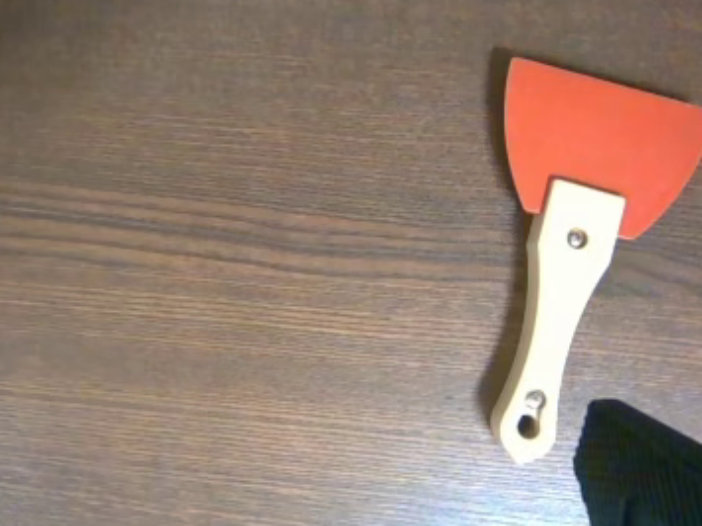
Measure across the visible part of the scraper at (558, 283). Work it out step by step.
Actual size: about 17.9 cm
Edge pixels: (512, 454), (614, 84)
Size in pixels = sqrt((614 - 512)^2 + (454 - 84)^2) = 384 px
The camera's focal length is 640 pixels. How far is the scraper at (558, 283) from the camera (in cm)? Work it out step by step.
Distance from the camera = focal length * actual size / size in pixels = 640 * 17.9 / 384 = 29.8 cm
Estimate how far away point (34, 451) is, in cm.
31.1
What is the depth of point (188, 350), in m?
0.31
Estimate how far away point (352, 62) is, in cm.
32.7
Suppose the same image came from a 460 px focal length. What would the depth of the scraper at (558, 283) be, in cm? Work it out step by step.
Distance from the camera = focal length * actual size / size in pixels = 460 * 17.9 / 384 = 21.4 cm
